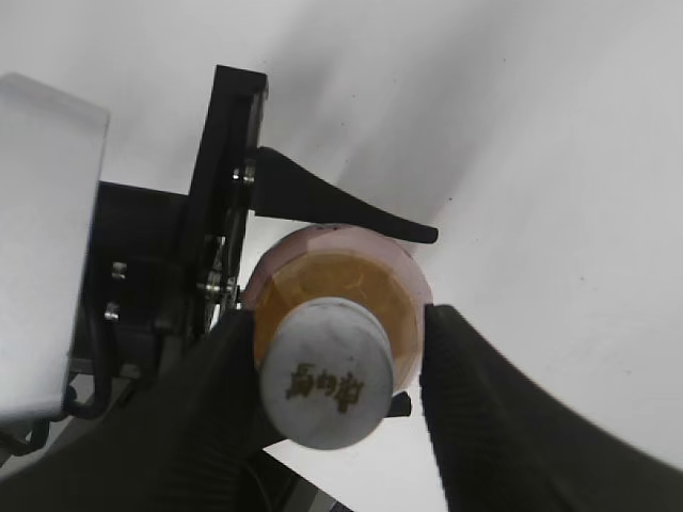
(1) Where does the cap at [323, 387] sit relative to the end effector, in its frame, along all three axes? (in centimetres) Answer in a sentence.
Solution: Relative to the jaws and in their own frame, the cap at [323, 387] is 0.3cm left, 0.4cm down and 0.9cm back.
